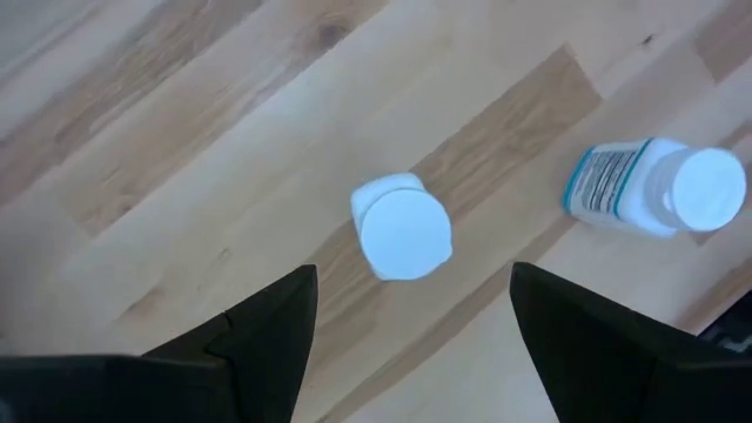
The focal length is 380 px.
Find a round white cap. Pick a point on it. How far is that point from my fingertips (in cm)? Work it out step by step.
Where the fingertips would meet: at (414, 282), depth: about 11.0 cm
Round white cap: at (405, 227), depth: about 16.3 cm
Ahead = object depth - fingertip depth = 16.3 - 11.0 = 5.3 cm
Right of the fingertips: about 0.1 cm
Down from the fingertips: about -1.4 cm
Total distance = sqrt(ahead^2 + right^2 + down^2) = sqrt(5.3^2 + 0.1^2 + (-1.4)^2) = 5.5 cm
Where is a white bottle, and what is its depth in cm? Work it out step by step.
Pixel: (656, 187)
Opposite edges: (646, 233), (664, 139)
Size in pixels = sqrt((664 - 646)^2 + (233 - 139)^2) = 96 px
True size: about 5.0 cm
Depth = focal length * true size / size in pixels = 380 * 5.0 / 96 = 19.8 cm
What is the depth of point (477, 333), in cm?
26.5
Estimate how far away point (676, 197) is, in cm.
17.8
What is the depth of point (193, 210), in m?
0.234
